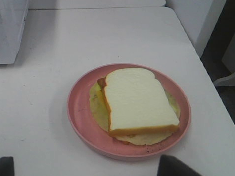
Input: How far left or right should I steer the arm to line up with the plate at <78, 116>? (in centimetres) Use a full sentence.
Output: The sideways correction needed to align the end effector with the plate at <78, 116> is 0.6 cm to the left.
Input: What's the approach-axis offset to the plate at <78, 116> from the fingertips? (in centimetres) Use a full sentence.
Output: The forward distance from the fingertips along the gripper's axis to the plate at <78, 116> is 30.7 cm.
